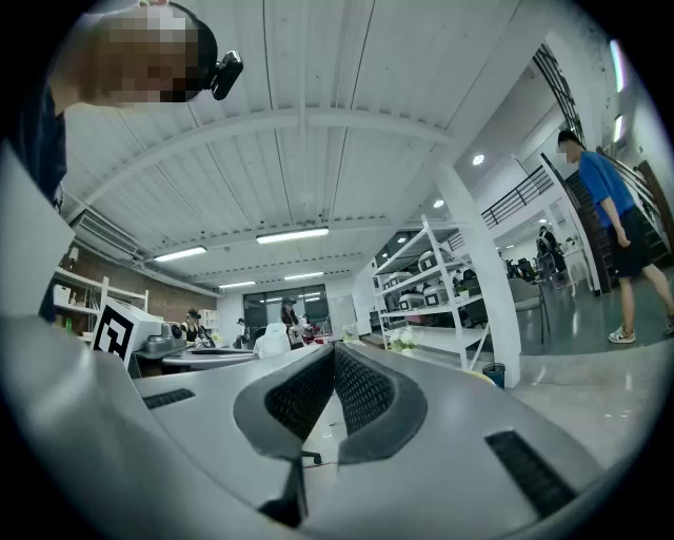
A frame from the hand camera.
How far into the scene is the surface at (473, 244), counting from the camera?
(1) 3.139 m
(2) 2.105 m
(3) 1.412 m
(3)

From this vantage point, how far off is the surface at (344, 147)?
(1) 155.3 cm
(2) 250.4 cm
(1)

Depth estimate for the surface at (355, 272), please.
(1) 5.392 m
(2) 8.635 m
(1)

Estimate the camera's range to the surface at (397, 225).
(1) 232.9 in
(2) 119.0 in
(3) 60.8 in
(2)

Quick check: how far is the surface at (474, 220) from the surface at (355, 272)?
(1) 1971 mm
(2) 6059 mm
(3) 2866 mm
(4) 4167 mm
(4)

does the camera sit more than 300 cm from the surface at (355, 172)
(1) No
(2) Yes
(1)

